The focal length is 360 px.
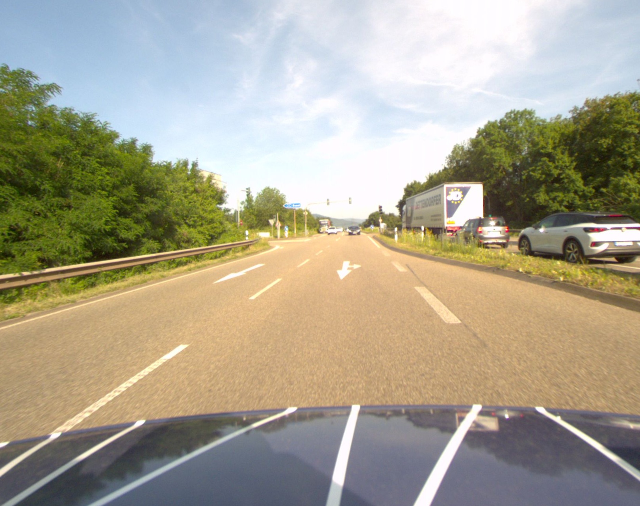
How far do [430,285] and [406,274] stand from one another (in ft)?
6.36

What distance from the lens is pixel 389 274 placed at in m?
11.2

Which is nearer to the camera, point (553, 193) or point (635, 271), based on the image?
point (635, 271)

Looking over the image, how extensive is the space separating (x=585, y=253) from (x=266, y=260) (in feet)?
45.2

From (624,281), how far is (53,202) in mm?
16844

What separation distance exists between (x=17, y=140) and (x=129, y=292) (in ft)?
19.4

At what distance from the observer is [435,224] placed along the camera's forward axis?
2528 centimetres

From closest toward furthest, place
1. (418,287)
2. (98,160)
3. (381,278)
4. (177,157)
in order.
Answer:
(418,287)
(381,278)
(98,160)
(177,157)

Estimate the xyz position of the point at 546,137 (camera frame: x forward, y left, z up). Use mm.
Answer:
(38746, -26794, 13530)

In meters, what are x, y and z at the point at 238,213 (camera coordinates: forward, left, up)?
(38.25, 8.21, 4.23)

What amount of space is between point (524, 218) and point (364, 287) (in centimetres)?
4257

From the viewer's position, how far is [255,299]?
8721 millimetres

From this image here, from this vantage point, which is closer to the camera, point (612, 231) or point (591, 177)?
point (612, 231)

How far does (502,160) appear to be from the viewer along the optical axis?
135 ft

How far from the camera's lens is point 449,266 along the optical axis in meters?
12.2

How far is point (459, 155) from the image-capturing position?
5381 centimetres

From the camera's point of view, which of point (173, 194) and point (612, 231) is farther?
point (173, 194)

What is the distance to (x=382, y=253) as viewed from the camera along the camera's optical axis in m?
19.3

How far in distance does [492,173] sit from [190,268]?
127 feet

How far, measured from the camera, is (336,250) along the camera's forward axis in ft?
75.1

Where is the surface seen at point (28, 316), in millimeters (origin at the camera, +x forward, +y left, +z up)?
(7912, 5702, -1219)

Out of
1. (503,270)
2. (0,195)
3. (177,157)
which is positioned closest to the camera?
(503,270)

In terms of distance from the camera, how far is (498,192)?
47.2 m
